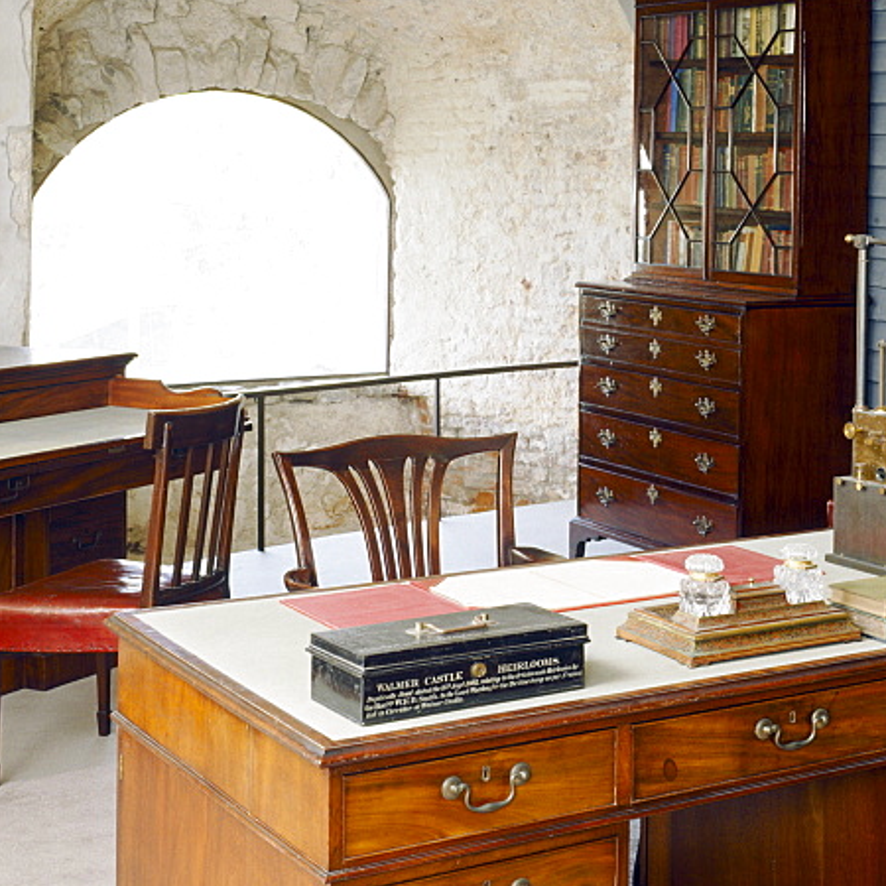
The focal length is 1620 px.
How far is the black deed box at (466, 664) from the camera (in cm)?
209.4
